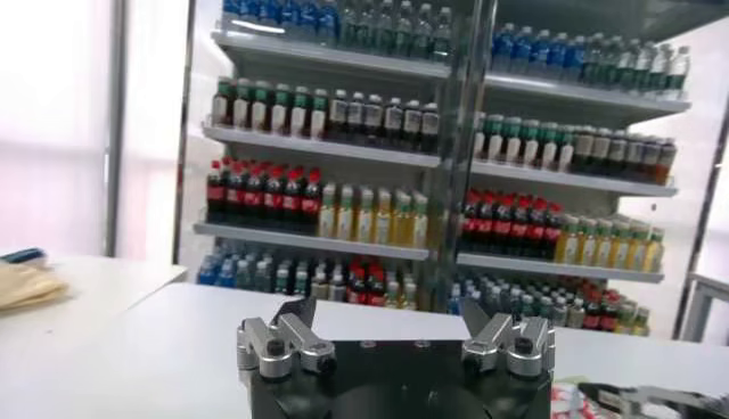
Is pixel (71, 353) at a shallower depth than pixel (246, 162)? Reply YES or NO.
YES
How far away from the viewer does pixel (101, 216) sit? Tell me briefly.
2.01 m, roughly.
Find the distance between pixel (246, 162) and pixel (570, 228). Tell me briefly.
That's roughly 1.34 m.
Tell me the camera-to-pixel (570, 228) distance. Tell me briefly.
Estimated at 1.49 m.
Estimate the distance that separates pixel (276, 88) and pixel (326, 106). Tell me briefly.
I get 0.20 m.
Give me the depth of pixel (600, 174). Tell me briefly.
Estimated at 1.52 m.
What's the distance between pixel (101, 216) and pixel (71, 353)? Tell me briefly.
Around 1.96 m, point to point.
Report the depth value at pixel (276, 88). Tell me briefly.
Depth: 1.42 m.
